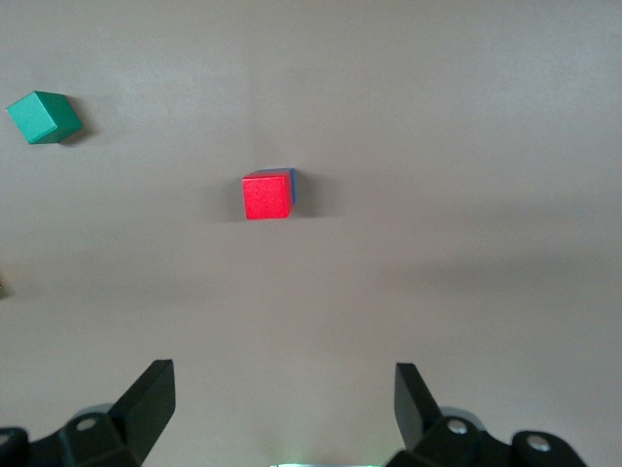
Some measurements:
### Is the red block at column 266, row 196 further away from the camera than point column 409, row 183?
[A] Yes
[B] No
[B] No

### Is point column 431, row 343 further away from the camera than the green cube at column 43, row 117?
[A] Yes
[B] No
[A] Yes

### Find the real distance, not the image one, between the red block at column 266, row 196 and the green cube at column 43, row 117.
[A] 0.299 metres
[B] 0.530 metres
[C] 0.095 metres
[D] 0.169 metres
[A] 0.299 metres

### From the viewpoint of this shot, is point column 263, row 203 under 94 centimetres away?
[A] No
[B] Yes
[B] Yes

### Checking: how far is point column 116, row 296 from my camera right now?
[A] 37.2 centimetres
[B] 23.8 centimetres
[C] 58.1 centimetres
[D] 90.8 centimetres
[C] 58.1 centimetres

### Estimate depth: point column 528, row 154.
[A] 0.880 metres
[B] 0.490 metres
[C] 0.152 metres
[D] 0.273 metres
[B] 0.490 metres

